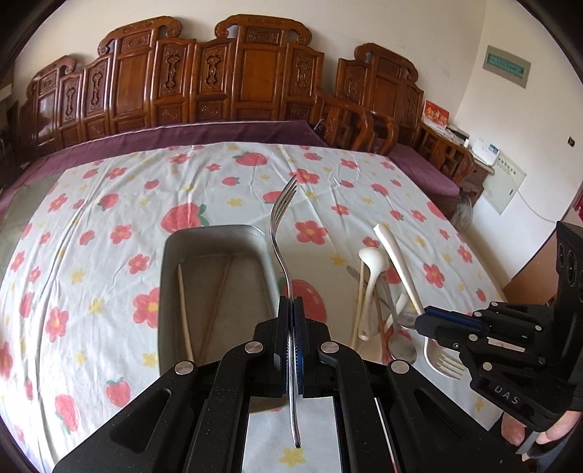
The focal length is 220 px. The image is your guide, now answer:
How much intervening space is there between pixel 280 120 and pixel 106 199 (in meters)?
1.027

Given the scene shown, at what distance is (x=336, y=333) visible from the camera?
0.255 metres

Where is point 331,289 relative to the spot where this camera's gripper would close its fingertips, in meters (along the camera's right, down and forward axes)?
(0.054, 0.022, 0.167)

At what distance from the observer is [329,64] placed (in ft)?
3.189

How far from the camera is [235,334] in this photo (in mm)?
233

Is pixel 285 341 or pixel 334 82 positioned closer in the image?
pixel 285 341

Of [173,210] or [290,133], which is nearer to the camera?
[173,210]

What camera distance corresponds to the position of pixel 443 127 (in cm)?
127.5

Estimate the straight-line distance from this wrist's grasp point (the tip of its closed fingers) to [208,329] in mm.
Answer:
148

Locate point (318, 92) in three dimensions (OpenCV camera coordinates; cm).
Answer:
(14.9, -85.5, 101.1)

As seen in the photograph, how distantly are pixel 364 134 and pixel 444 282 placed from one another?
0.596 metres

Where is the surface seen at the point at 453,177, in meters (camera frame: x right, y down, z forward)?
(1.016, -0.440, 1.080)

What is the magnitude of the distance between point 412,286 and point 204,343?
21.3 cm

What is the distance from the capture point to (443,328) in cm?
12.9

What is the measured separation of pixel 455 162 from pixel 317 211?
48.76 inches

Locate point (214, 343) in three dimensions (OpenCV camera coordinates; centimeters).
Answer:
(-8.5, 10.5, 22.0)

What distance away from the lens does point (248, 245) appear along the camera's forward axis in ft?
0.961

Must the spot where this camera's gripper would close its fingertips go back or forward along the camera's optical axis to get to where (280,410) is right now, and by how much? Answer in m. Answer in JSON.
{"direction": "forward", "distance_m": 0.053}

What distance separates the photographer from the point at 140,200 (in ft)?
1.145

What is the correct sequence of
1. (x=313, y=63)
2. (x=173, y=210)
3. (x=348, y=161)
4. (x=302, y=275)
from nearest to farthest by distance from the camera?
(x=302, y=275) → (x=173, y=210) → (x=348, y=161) → (x=313, y=63)

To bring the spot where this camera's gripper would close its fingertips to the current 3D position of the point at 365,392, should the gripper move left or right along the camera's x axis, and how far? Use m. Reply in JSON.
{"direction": "right", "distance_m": 0.023}

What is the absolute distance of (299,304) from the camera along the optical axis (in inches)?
4.46

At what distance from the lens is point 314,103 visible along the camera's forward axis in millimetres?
1064

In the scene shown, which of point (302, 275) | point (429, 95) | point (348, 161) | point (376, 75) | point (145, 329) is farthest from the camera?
point (429, 95)

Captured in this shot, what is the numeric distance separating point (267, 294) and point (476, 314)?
0.230 meters

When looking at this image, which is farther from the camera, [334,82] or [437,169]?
[437,169]

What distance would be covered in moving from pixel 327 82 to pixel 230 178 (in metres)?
1.091
